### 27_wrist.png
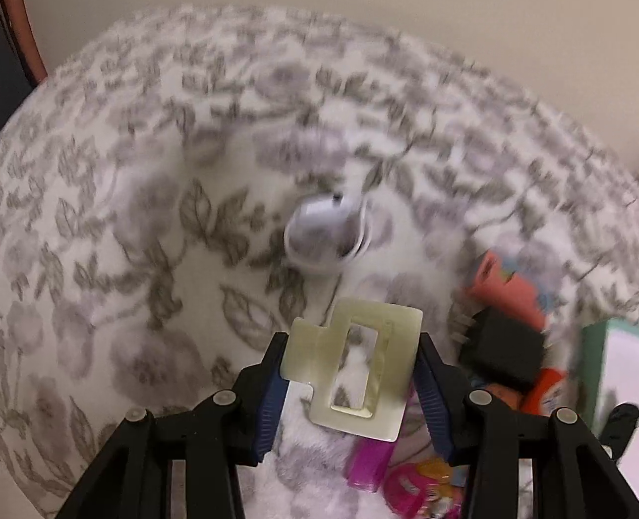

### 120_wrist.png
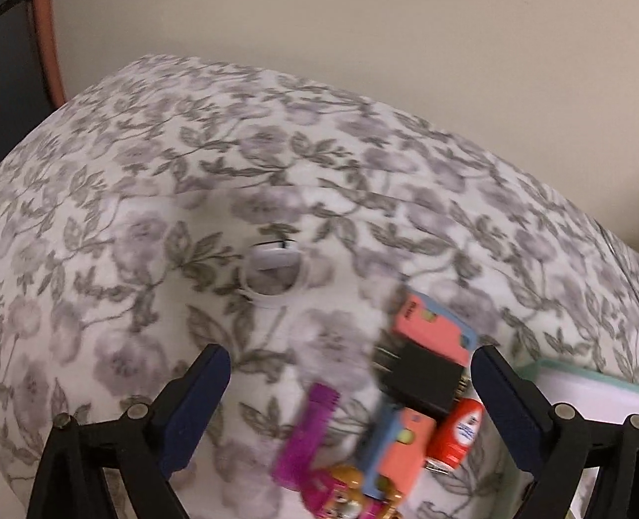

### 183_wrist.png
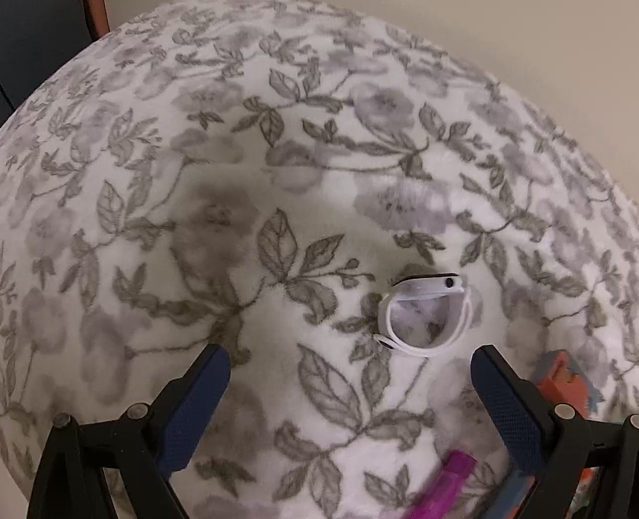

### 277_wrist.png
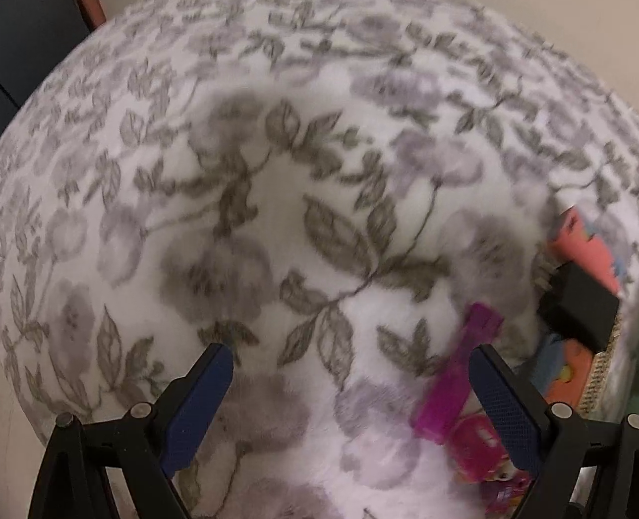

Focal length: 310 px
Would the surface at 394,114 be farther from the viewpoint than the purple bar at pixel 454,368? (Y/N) Y
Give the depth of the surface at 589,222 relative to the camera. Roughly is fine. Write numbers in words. fifteen centimetres
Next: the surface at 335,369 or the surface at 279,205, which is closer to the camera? the surface at 335,369
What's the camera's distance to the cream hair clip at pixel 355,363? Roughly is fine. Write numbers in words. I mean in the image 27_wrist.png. eighteen centimetres
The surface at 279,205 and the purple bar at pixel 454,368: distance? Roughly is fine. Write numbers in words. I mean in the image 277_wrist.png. fourteen centimetres
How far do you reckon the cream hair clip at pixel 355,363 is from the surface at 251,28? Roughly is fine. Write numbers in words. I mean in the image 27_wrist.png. forty-three centimetres
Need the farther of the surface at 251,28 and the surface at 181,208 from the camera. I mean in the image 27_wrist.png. the surface at 251,28
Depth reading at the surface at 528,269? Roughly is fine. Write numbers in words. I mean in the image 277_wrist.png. sixteen centimetres
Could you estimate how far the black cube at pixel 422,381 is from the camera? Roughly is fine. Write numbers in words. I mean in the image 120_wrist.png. nineteen centimetres
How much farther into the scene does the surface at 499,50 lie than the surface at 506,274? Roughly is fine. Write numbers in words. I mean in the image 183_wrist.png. eight centimetres
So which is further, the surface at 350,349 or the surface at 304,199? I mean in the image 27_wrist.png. the surface at 304,199
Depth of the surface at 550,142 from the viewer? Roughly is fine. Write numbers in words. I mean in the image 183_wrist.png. twenty-seven centimetres
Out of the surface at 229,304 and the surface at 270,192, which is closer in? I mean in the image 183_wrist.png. the surface at 229,304
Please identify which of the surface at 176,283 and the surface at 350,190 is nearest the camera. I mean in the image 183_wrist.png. the surface at 176,283
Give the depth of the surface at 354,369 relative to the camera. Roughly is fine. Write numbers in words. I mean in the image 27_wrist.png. eighteen centimetres
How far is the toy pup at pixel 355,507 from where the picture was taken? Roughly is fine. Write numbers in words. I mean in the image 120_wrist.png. fourteen centimetres
